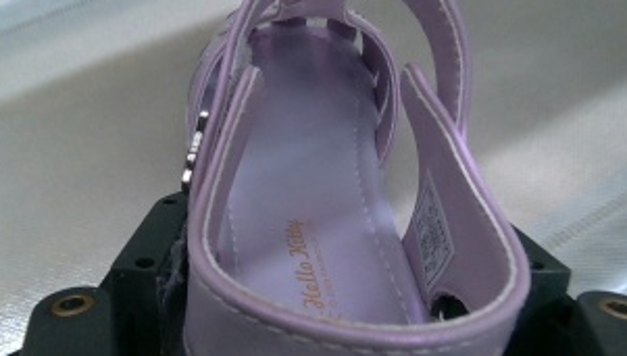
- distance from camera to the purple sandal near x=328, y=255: 4.3 inches
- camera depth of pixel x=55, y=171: 6.8 inches
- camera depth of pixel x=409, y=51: 7.8 inches
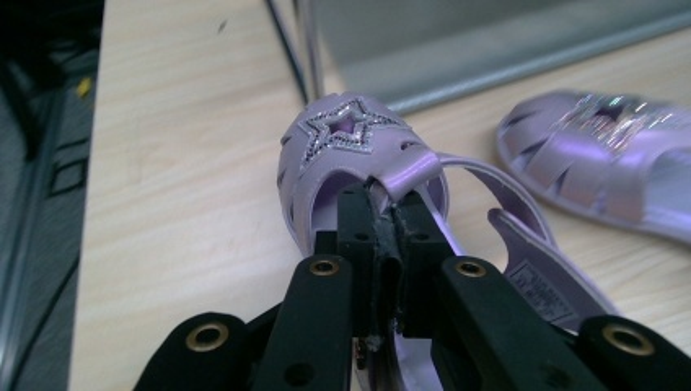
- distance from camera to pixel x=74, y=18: 48.4 inches
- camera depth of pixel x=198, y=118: 10.3 inches
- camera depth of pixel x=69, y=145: 44.7 inches
